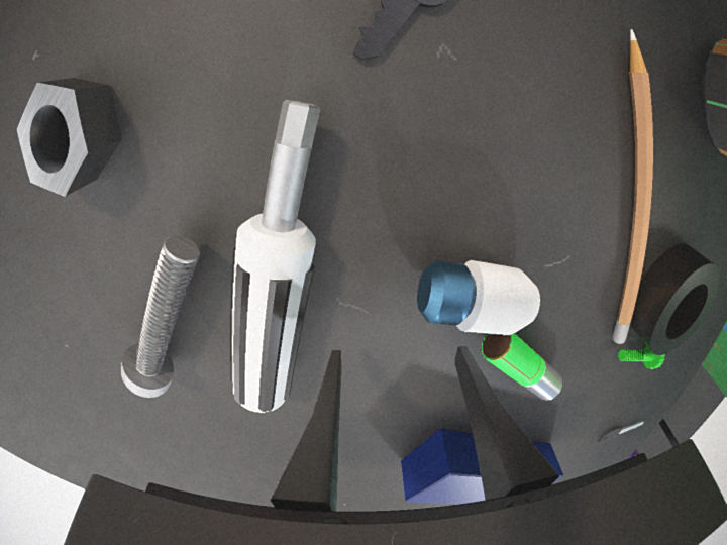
Say how far the plug located at (478, 297) is from the nut located at (85, 130). Give it in metres. Format: JSON
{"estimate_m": 0.119}
Say how far the screwdriver located at (274, 271) is from the pencil located at (640, 187). Give it in metres. Format: JSON
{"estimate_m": 0.123}
Say how far the surface at (575, 62) is from the key located at (388, 25). Give it in metres. Format: JSON
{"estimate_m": 0.056}
Say how far the battery located at (522, 364) is from the bolt located at (160, 320). Give it in metres. Format: JSON
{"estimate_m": 0.129}
Say how far the block located at (451, 469) is from the surface at (493, 239). Give it in metres. Format: JSON
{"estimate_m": 0.109}
Say how far the surface at (502, 66) is from the surface at (276, 473). Give it in metres. Format: JSON
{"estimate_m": 0.236}
